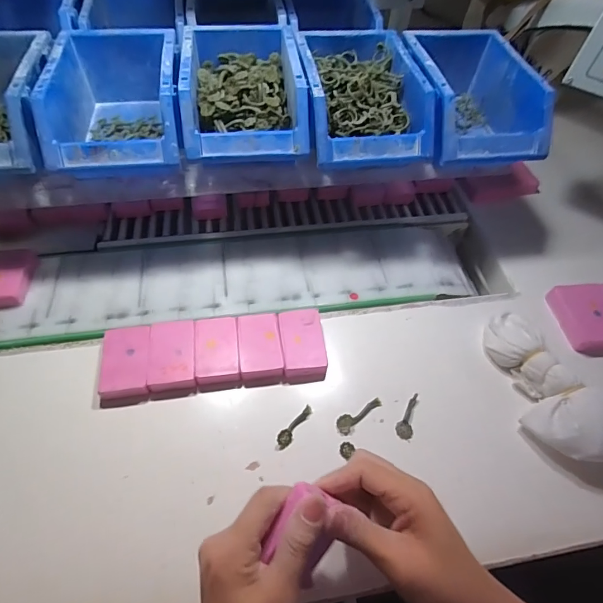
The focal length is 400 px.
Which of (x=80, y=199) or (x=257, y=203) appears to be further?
(x=257, y=203)

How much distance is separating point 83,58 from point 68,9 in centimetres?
7.1

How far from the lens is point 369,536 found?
10.12 inches

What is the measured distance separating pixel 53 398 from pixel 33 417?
0.073 ft

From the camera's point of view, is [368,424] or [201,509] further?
[368,424]

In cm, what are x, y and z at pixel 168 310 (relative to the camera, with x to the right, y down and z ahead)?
(-14.6, 1.0, 44.0)

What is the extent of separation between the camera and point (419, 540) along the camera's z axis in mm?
253

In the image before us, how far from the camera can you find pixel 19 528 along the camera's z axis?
324 mm

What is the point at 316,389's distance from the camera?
40.4 cm

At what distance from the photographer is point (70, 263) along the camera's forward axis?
18.87 inches

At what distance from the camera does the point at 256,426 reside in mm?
377

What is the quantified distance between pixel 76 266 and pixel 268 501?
0.37m

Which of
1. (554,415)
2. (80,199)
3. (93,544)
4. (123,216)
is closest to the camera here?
(93,544)

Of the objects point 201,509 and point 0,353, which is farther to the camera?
point 0,353

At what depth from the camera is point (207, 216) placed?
1.762ft

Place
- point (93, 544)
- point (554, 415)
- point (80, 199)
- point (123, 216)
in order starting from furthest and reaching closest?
1. point (123, 216)
2. point (80, 199)
3. point (554, 415)
4. point (93, 544)

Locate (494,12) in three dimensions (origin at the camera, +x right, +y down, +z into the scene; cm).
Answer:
(30.3, -45.3, 62.6)

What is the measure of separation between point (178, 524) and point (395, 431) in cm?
20.7

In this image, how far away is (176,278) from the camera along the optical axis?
0.47 m

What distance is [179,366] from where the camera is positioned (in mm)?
392

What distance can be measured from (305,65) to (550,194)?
43.6 cm

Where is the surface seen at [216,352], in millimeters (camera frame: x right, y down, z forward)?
(-86, 51, 404)

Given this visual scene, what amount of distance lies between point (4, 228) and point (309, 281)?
1.252ft
